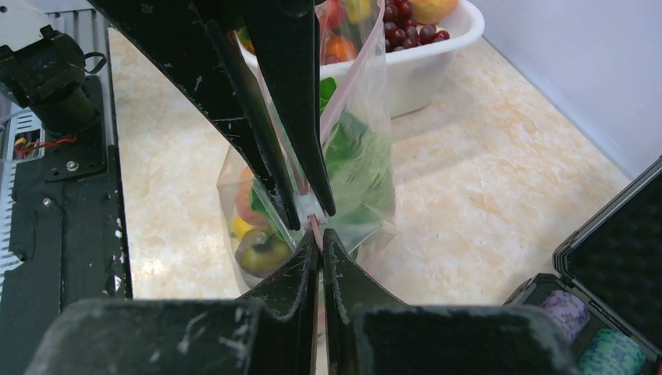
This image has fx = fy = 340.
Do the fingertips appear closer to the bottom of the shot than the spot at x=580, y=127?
Yes.
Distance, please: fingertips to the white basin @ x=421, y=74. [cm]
Approx. 38.0cm.
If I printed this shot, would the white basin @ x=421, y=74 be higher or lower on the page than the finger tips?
Higher.
